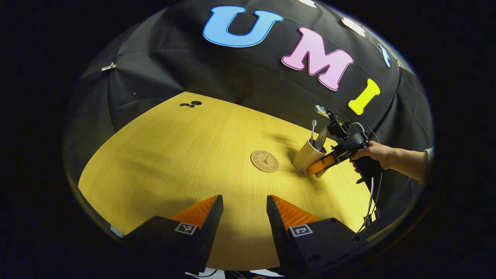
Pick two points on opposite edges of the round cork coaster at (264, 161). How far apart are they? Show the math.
Actual span ≈ 9.6 cm
Edge pixels: (250, 154), (278, 168)
Apparent span = √((278 − 250)² + (168 − 154)²) = 31 px
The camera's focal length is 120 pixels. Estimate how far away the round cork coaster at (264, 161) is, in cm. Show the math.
Distance from the camera = focal length × actual span ÷ apparent span = 120 × 9.6 ÷ 31 = 37.2 cm
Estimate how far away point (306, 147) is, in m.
0.353
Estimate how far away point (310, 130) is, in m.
0.755
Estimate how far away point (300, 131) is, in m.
0.678
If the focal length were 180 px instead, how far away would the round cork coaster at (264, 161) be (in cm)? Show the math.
Distance from the camera = focal length × actual span ÷ apparent span = 180 × 9.6 ÷ 31 = 55.7 cm
